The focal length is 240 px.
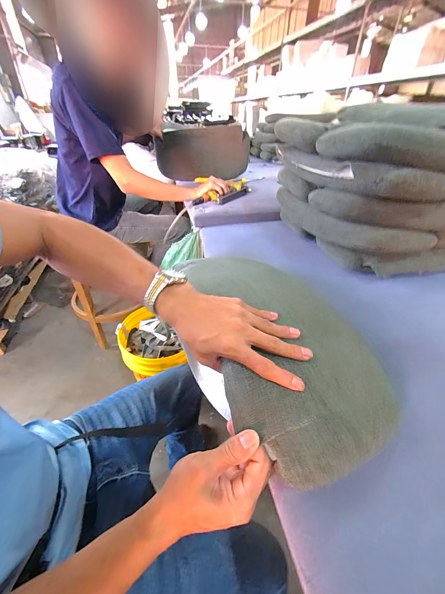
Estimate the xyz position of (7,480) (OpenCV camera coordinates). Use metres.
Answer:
(-0.228, 0.194, 0.258)

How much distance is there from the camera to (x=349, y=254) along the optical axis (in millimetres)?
554

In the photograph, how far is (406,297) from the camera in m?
0.507

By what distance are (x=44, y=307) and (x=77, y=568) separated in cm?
176.5

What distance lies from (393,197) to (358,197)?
0.058m

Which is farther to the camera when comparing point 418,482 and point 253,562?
point 253,562

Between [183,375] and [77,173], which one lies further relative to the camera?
[77,173]

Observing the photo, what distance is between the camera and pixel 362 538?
0.226 meters

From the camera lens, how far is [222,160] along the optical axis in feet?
4.209

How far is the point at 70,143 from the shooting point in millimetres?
807

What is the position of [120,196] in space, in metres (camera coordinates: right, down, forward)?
(-0.426, -0.420, 1.016)

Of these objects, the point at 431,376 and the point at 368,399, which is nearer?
the point at 368,399

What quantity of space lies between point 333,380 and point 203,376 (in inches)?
7.18

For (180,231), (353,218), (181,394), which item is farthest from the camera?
(180,231)

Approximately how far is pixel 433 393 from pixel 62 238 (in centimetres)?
53.5

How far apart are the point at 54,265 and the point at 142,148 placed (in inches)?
73.36

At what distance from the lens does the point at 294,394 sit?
0.868 ft

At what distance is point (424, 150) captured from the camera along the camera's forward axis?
39.9cm

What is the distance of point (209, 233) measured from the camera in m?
0.838

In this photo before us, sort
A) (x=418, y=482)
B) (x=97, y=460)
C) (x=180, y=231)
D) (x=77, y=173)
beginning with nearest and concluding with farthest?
(x=418, y=482) → (x=97, y=460) → (x=77, y=173) → (x=180, y=231)

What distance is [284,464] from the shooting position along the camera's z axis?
229 millimetres

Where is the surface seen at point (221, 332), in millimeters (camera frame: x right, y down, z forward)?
(-1, 41, 280)

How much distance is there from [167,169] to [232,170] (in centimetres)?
35.5
